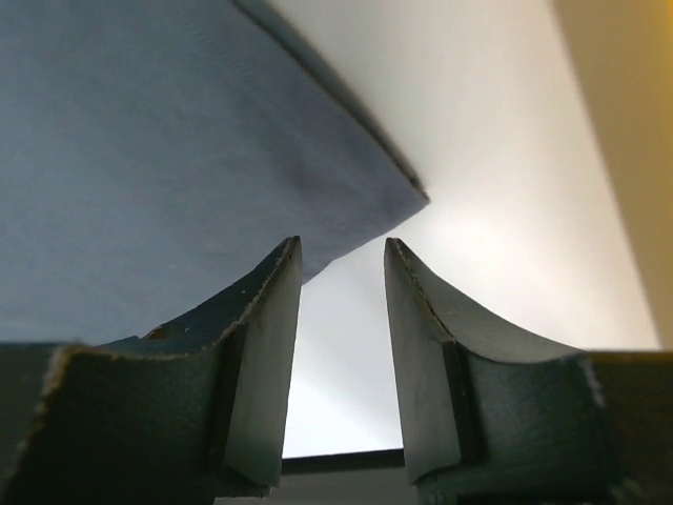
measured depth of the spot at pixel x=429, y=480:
3.4 inches
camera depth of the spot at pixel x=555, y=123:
5.9 inches
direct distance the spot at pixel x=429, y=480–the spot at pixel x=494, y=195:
4.6 inches
